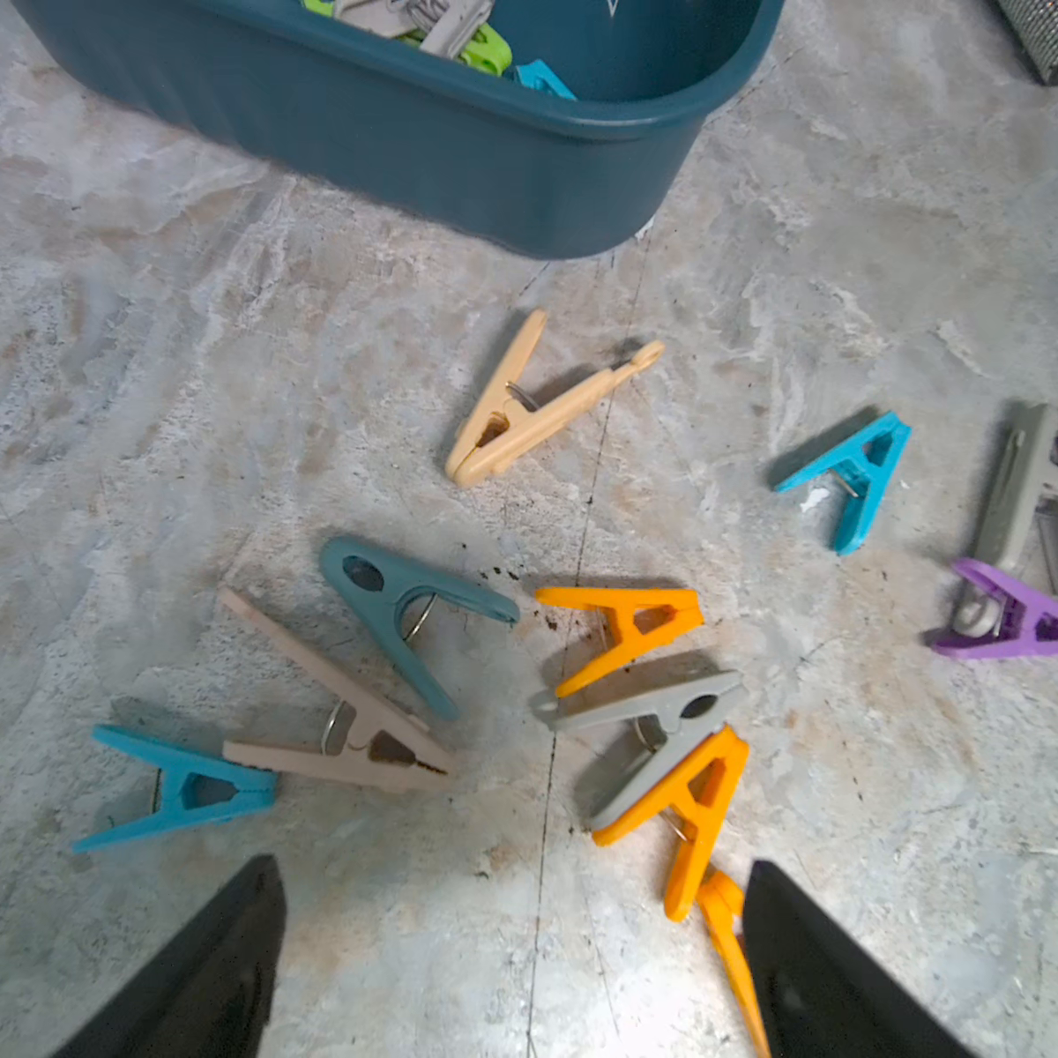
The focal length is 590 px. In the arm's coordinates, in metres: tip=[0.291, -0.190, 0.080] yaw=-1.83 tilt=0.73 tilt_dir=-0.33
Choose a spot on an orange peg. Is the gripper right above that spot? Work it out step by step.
Orange peg: pixel (721, 918)
Where the gripper would land: (496, 801)
Gap right in the picture ≈ 0.059 m
Gap up in the picture ≈ -0.027 m
Picture right, in the arm's axes = (cos(yaw), sin(yaw)) = (cos(-1.83), sin(-1.83)) = (-0.256, -0.967)
Picture up, in the arm's axes = (-sin(yaw), cos(yaw)) = (0.967, -0.256)
Move = gap right · picture right + gap up · picture up = 0.059 · (-0.256, -0.967) + (-0.027) · (0.967, -0.256) = (-0.041, -0.050) m
New position = tip + move = (0.291, -0.190) + (-0.041, -0.050) = (0.250, -0.240) m
Distance to move = √((-0.041)² + (-0.050)²) = 0.065 m
Lined up (within 0.02 m)? 0.065 ≥ 0.02, so no
